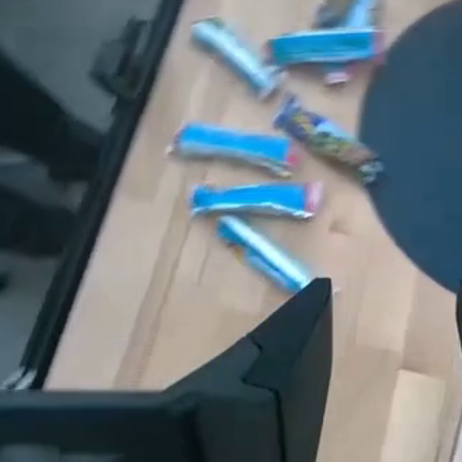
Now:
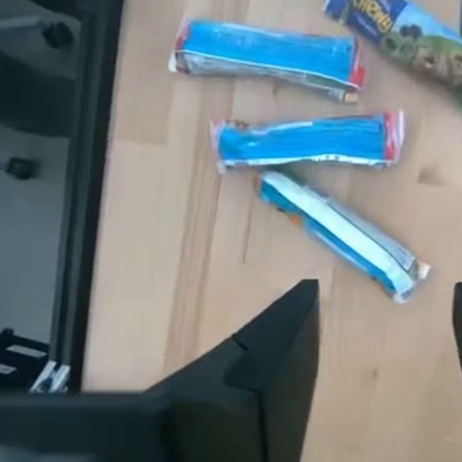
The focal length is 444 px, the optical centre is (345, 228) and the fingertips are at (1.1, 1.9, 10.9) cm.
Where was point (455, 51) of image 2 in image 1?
[350, 145]
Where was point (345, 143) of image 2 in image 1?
[278, 197]
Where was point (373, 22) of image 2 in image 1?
[302, 129]
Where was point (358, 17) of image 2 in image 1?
[293, 126]
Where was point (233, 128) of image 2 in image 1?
[203, 188]
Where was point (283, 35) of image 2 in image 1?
[244, 133]
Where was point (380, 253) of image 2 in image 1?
[301, 277]
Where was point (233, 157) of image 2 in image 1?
[201, 205]
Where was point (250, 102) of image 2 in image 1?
[218, 175]
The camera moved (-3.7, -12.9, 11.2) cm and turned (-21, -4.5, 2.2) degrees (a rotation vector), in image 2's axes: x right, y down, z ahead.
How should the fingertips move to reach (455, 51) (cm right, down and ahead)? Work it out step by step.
Match in image 1: (350, 145)
Lens distortion: small
Without the rotation = (350, 145) rotated by (21, 4.5, -2.2) degrees = (382, -47)
Parallax in y = -47 − 51 = -98 px
Pixels from centre = -47 − 228 = -275 px
Depth = (focal length × move down − pixels from centre × move ahead) ÷ parallax = (444 × (-12.9) − (-275) × 11.2) ÷ (-98) = (-5727.6 − (-3080)) ÷ (-98) = -2647.6 ÷ (-98) = 27.0 cm
Right of the camera = (x − centre x) × depth ÷ focal length = (455 − 345) × 27.0 ÷ 444 = 6.7 cm
Down from the camera = (y − centre y) × depth ÷ focal length = (51 − 228) × 27.0 ÷ 444 = -10.8 cm
From the fingertips = (right, down, depth) − fingertips = (6.7, -10.8, 27.0) − (1.1, 1.9, 10.9) = (5.6, -12.7, 16.1) cm
Between the fingers? no
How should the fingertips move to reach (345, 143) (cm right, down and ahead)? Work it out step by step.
Match in image 1: (278, 197)
Lens distortion: small
Without the rotation = (278, 197) rotated by (21, 4.5, -2.2) degrees = (304, 24)
Parallax in y = 24 − 143 = -119 px
Pixels from centre = 24 − 228 = -204 px
Depth = (focal length × move down − pixels from centre × move ahead) ÷ parallax = (444 × (-12.9) − (-204) × 11.2) ÷ (-119) = (-5727.6 − (-2284.8)) ÷ (-119) = -3442.8 ÷ (-119) = 28.9 cm
Right of the camera = (x − centre x) × depth ÷ focal length = (345 − 345) × 28.9 ÷ 444 = 0.0 cm
Down from the camera = (y − centre y) × depth ÷ focal length = (143 − 228) × 28.9 ÷ 444 = -5.5 cm
From the fingertips = (right, down, depth) − fingertips = (0.0, -5.5, 28.9) − (1.1, 1.9, 10.9) = (-1.1, -7.4, 18.0) cm
Between the fingers? no
